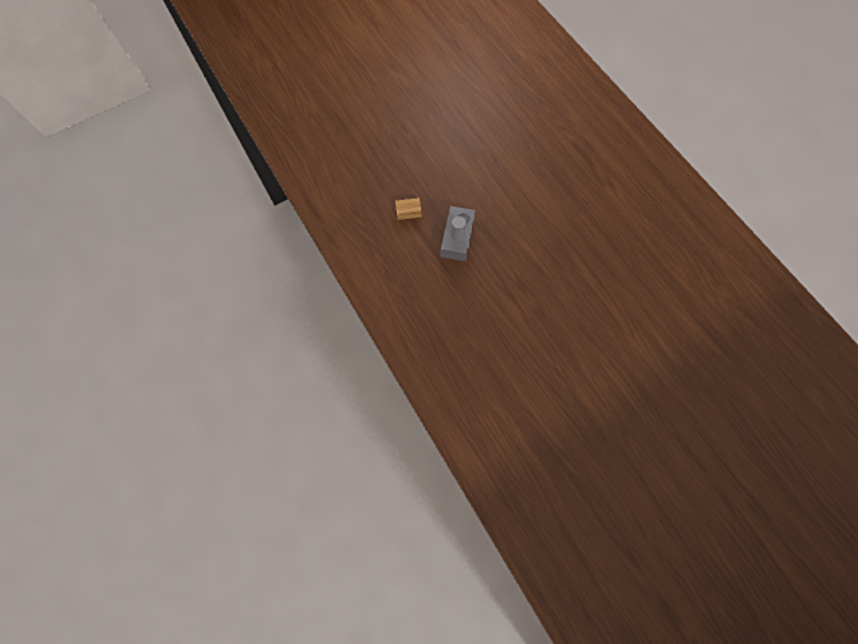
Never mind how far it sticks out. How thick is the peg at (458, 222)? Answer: 0.7 in
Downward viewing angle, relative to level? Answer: 70°
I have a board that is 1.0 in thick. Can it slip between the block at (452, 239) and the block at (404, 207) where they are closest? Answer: Yep
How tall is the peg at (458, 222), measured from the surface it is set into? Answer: 1.4 in
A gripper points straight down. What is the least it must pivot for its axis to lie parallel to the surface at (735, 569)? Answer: 90°
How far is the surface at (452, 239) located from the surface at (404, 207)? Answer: 3.6 in
